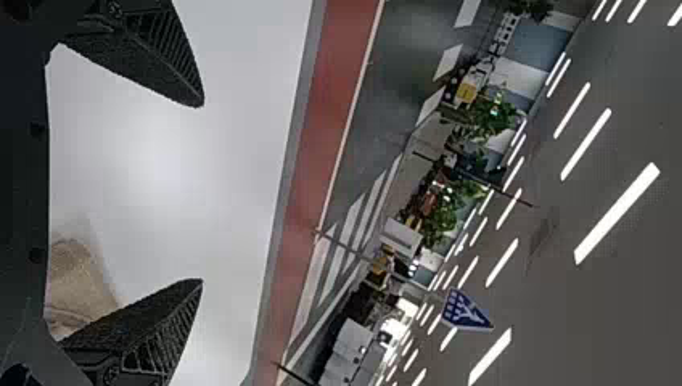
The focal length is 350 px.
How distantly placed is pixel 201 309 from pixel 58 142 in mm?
386

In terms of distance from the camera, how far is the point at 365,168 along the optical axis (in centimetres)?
464.2

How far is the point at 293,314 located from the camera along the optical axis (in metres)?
4.72

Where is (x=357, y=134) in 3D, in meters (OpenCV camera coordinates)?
(0.176, -0.607, 3.691)

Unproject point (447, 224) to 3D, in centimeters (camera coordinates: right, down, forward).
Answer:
(327.2, 100.5, 1068.0)

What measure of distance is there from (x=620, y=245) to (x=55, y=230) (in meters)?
4.36

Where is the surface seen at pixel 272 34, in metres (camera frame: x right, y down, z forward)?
(-0.083, -0.190, 0.420)

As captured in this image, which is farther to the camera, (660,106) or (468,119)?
(468,119)

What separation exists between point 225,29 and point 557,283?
510.3 centimetres

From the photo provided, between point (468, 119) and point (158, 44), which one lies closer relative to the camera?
point (158, 44)

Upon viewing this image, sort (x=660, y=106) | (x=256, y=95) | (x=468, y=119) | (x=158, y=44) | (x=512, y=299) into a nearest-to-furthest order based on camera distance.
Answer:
(x=158, y=44) → (x=256, y=95) → (x=660, y=106) → (x=512, y=299) → (x=468, y=119)

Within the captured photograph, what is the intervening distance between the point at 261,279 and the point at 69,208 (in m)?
0.50

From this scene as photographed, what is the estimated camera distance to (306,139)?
2.62 m

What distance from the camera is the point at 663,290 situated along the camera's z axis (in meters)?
2.62

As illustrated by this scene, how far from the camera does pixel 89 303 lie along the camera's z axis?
32.6 centimetres

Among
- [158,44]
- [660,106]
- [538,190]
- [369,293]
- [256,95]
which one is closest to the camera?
[158,44]

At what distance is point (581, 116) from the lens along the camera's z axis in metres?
6.49

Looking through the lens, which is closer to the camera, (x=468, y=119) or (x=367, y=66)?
(x=367, y=66)

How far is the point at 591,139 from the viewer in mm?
5401

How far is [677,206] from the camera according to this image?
2847 millimetres

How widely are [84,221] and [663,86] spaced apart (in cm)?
556.7

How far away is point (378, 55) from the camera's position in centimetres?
320.3

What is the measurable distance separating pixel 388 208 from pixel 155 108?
766.4cm
